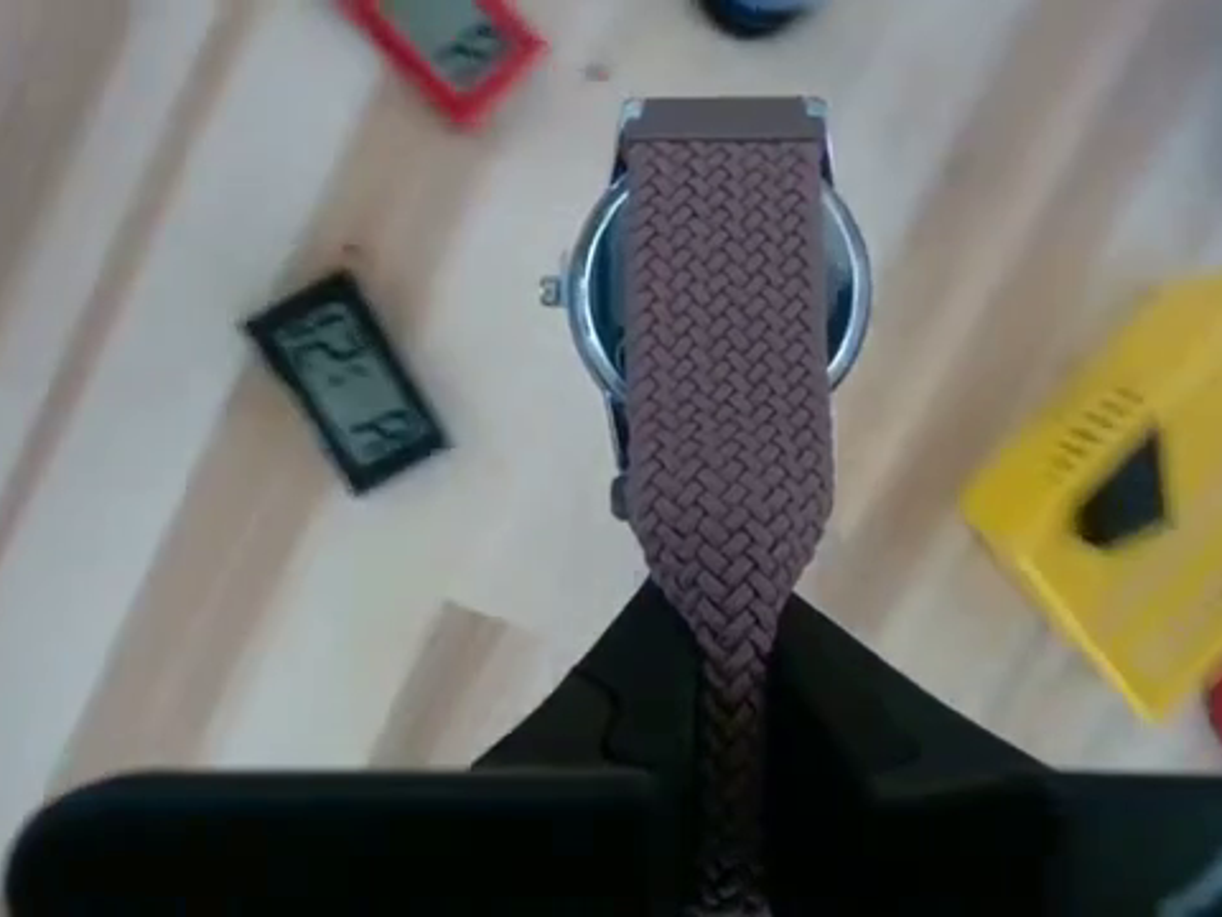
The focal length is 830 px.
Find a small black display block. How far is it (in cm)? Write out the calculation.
Pixel: (350, 383)
Endpoints: (294, 294), (400, 473)
Size in the image = sqrt((400 - 294)^2 + (473 - 294)^2) = 208 px
Actual size ≈ 6.1 cm
Depth = focal length * actual size / size in the image = 830 * 6.1 / 208 = 24.3 cm
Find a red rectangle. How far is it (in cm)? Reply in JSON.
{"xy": [444, 47], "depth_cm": 23.4}
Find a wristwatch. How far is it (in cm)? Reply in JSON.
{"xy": [726, 268], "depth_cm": 9.2}
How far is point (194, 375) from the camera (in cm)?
24.7
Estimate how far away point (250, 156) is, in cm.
23.7
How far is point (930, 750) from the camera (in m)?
0.061
